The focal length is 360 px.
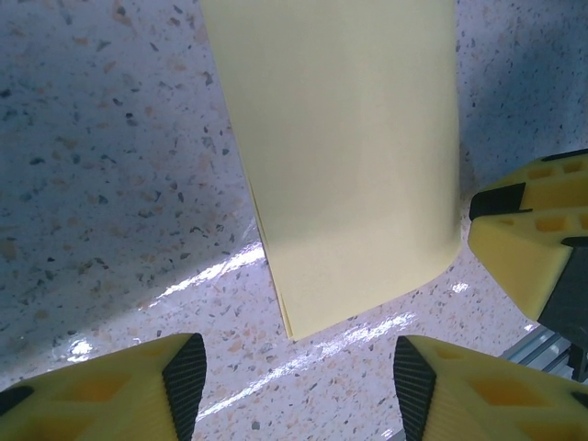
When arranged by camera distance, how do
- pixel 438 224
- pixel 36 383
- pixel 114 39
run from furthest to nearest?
1. pixel 438 224
2. pixel 114 39
3. pixel 36 383

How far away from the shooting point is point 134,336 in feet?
0.361

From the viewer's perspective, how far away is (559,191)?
147 mm

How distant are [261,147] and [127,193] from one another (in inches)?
1.67

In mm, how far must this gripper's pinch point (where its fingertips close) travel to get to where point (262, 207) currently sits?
49

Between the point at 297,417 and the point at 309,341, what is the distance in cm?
3.8

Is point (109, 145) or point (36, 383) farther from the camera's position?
point (109, 145)

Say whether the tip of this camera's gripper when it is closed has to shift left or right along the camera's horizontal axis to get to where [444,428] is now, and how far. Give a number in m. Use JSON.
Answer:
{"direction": "right", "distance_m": 0.026}

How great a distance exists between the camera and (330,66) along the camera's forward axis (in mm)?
120

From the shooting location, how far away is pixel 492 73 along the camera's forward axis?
0.163 meters

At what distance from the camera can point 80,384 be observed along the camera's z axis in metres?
0.067

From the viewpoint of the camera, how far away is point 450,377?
0.067 metres

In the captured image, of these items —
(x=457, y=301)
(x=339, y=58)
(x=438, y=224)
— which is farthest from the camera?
(x=457, y=301)

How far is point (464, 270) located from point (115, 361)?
6.89 inches

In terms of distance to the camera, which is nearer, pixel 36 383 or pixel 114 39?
pixel 36 383

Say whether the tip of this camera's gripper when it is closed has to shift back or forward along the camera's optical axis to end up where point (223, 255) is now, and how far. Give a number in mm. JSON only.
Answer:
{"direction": "forward", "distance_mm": 25}

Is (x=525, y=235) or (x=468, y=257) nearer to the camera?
(x=525, y=235)

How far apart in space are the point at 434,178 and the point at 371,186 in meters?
0.037

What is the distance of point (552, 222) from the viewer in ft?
0.430

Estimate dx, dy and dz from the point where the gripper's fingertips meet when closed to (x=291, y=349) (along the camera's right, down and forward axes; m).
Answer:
(-0.002, 0.018, 0.051)

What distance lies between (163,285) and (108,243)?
0.069ft

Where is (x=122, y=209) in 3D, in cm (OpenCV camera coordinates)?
(-4.8, -0.3, 9.9)

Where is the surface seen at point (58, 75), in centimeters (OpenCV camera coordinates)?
(-5.6, -3.4, 8.4)

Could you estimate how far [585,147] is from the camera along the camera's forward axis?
0.744 feet

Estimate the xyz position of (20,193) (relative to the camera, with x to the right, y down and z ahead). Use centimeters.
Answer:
(-6.7, -0.7, 8.7)

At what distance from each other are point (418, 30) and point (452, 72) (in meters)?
0.026

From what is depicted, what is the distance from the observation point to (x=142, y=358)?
75 millimetres
